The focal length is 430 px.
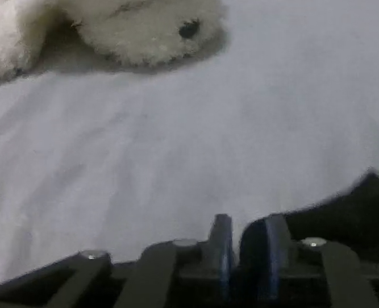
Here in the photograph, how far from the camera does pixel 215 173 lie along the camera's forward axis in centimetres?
21.3

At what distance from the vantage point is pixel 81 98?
0.278m

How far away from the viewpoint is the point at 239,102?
26.4 cm

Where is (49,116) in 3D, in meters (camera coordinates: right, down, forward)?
(-0.091, -0.023, 0.263)

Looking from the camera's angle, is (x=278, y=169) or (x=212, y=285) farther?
(x=278, y=169)

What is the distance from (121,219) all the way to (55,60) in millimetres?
186

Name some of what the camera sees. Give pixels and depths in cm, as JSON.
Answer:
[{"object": "grey bedsheet", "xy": [307, 75], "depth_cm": 28.6}]

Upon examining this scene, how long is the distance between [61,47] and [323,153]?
235 mm

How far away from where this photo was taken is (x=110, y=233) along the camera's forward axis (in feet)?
0.607

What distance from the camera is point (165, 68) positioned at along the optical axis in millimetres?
309

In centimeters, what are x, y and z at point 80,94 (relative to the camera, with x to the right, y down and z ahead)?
(-7.5, -4.0, 28.3)

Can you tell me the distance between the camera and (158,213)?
19.4cm

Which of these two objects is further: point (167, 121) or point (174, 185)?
point (167, 121)

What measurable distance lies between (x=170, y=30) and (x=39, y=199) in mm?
165

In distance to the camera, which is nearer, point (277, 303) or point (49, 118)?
point (277, 303)

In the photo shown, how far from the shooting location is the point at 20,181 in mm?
215

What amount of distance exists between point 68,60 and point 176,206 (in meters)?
0.183

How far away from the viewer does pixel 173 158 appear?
225 millimetres
